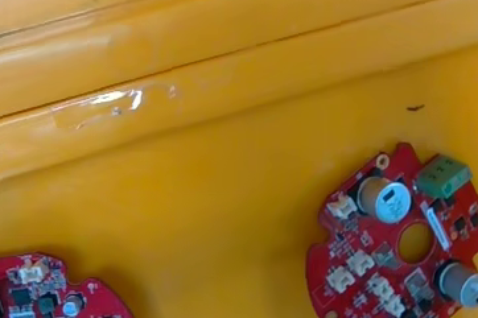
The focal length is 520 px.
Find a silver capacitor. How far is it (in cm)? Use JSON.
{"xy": [386, 201], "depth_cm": 19.8}
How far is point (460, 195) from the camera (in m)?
0.230
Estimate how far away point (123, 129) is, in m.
0.134
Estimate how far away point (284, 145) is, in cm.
21.1
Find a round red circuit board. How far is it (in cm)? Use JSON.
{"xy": [460, 224], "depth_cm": 23.2}
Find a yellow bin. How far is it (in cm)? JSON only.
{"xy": [93, 52], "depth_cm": 12.7}
